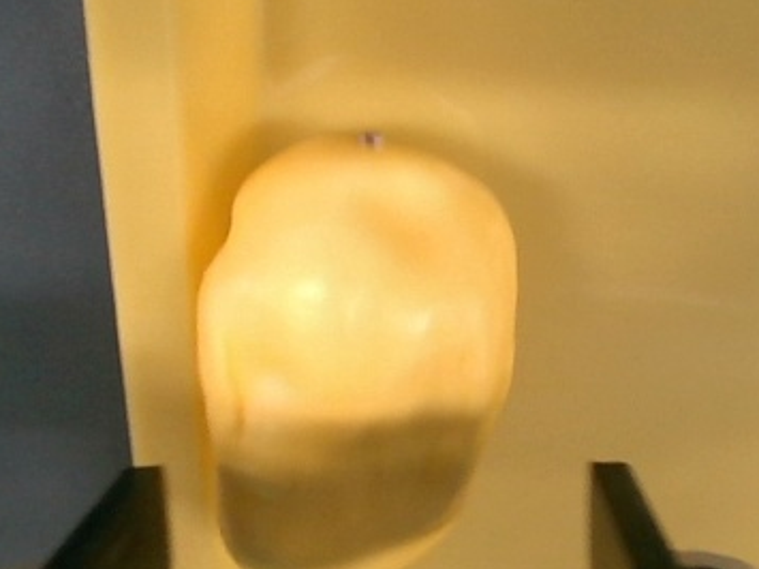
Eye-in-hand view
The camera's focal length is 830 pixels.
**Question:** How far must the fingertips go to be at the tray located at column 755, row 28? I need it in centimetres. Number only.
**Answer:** 12.6

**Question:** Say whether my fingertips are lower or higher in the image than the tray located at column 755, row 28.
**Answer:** lower

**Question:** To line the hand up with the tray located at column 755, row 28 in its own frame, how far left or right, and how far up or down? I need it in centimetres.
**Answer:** 7.6 to the right, then 9.9 up

